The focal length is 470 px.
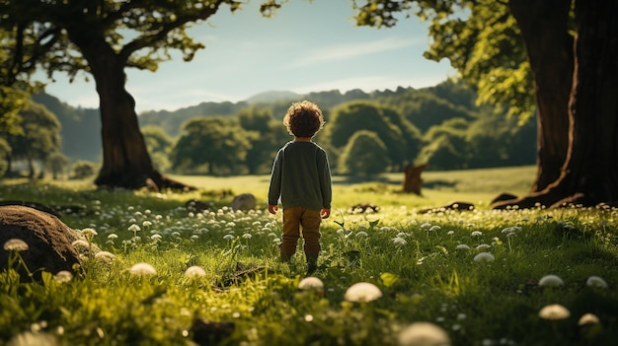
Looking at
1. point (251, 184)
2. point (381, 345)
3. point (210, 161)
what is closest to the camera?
point (381, 345)

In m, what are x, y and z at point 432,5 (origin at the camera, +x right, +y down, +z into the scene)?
(5.43, -7.35, 20.39)

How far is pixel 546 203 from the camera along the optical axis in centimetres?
1381

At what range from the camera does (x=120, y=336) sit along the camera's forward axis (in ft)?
12.0

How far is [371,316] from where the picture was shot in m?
3.52

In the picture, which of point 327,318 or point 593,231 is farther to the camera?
point 593,231

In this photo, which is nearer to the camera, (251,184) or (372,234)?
(372,234)

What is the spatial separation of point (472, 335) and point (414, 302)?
601 mm

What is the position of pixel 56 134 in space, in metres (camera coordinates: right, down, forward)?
(-39.71, -6.06, 73.25)

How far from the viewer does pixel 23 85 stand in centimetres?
2514

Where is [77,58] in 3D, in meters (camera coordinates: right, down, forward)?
(-12.66, -6.26, 25.44)

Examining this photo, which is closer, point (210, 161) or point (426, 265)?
point (426, 265)

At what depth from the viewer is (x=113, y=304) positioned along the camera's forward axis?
4211 millimetres

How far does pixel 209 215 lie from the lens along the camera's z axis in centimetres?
1197

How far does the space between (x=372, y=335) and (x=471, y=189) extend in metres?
46.6

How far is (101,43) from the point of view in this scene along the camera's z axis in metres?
23.0

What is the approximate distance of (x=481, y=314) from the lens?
4.21 m

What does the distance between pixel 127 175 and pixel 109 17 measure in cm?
768

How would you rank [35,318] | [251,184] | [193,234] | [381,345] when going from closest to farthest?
[381,345] < [35,318] < [193,234] < [251,184]

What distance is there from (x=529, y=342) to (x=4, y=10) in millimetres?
21164

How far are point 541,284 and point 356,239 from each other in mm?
3977

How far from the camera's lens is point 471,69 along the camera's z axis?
27328mm

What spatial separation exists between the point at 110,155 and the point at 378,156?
1997 inches
